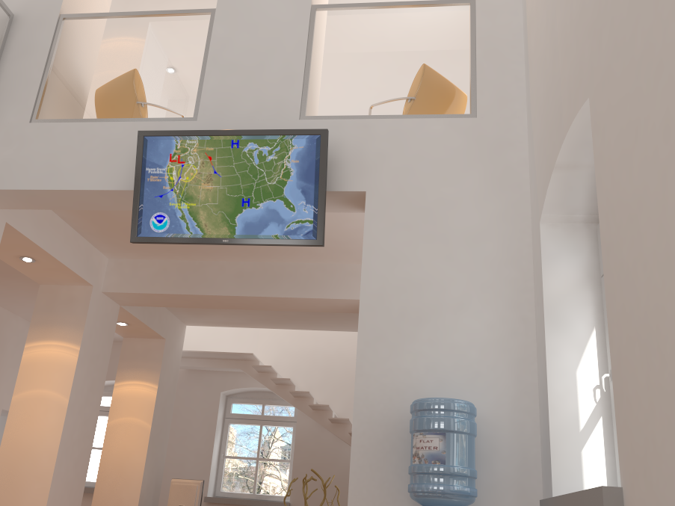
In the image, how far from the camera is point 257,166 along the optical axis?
4638 millimetres

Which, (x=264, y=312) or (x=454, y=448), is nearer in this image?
(x=454, y=448)

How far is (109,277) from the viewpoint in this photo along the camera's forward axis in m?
7.42

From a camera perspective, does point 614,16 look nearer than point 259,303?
Yes

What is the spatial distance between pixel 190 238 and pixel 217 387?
6703mm

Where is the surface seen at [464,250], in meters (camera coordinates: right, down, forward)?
(0.85, -0.01, 4.44)

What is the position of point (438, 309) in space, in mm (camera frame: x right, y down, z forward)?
(653, 364, 4302)

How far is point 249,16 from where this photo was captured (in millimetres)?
5427

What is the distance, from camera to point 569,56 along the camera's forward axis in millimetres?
3345

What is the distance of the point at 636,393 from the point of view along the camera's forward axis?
218 centimetres

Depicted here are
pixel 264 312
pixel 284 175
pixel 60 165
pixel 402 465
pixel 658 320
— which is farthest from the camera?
pixel 264 312

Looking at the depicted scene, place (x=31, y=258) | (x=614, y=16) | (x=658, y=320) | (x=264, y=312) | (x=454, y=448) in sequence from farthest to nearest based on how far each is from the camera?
1. (x=264, y=312)
2. (x=31, y=258)
3. (x=454, y=448)
4. (x=614, y=16)
5. (x=658, y=320)

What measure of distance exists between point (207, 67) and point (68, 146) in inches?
49.2

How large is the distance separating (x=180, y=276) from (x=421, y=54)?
3.70 m

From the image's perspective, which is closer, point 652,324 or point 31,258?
point 652,324

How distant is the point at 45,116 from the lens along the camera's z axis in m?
5.31

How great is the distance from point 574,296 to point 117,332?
6803mm

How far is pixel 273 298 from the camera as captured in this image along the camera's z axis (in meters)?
7.14

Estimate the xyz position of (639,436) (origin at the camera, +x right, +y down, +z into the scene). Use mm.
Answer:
(970, 591, 2139)

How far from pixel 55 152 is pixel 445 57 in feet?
10.2

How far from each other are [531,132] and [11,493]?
5.82 metres

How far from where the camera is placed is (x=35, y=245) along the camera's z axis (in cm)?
614

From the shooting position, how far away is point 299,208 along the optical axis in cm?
456
